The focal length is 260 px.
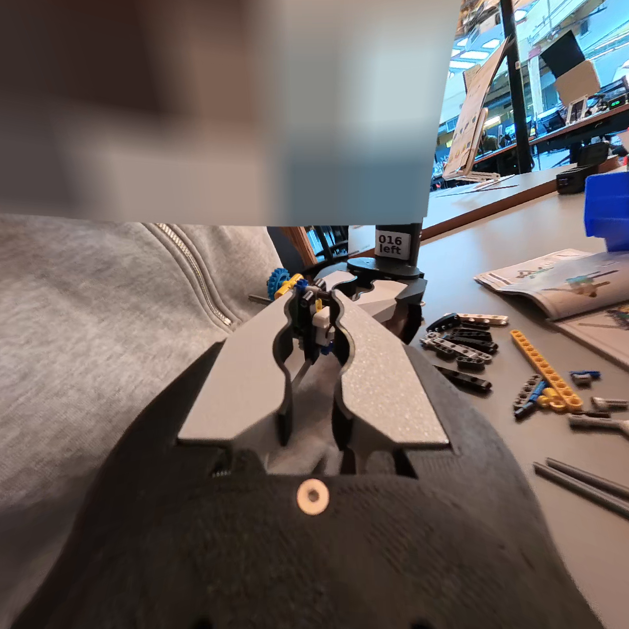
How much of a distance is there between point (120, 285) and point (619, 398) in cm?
34.8

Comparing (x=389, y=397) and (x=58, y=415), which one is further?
(x=58, y=415)

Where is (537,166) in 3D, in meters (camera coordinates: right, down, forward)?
(3.198, -2.123, 3.780)

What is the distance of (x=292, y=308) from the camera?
0.401 feet

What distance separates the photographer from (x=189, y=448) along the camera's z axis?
62mm

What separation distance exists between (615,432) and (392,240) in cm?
20.9

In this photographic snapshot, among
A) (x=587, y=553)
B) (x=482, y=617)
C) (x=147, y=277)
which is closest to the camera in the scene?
(x=482, y=617)

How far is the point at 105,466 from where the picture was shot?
0.06m

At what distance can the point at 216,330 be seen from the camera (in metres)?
0.24

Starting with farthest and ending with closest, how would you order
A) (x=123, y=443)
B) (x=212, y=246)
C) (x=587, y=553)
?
1. (x=212, y=246)
2. (x=587, y=553)
3. (x=123, y=443)

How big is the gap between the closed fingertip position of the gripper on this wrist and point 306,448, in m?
0.14

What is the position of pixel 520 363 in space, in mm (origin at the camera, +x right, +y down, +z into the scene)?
(179, 43, 230)

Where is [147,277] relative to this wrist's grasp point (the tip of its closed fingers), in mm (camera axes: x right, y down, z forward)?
(-132, -15, 57)

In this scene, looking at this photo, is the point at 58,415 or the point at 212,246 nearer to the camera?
the point at 58,415

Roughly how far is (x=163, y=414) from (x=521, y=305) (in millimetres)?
369

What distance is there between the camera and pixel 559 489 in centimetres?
14.1

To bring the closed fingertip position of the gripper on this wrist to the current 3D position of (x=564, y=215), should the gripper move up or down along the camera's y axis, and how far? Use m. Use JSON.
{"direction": "up", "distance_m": 0.182}

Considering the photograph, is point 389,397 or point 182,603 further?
point 389,397

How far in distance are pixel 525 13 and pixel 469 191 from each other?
19.848 feet

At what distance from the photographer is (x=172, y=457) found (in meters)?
0.06

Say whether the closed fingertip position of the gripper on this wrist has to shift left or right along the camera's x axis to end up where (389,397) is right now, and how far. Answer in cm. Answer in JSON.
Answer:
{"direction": "right", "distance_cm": 2.1}

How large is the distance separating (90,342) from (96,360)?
0.042ft

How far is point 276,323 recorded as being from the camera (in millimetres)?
104

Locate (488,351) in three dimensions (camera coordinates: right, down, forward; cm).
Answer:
(16.9, 3.6, 25.6)

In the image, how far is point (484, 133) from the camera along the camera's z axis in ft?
14.39

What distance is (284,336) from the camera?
0.10m

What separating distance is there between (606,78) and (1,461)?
6.43m
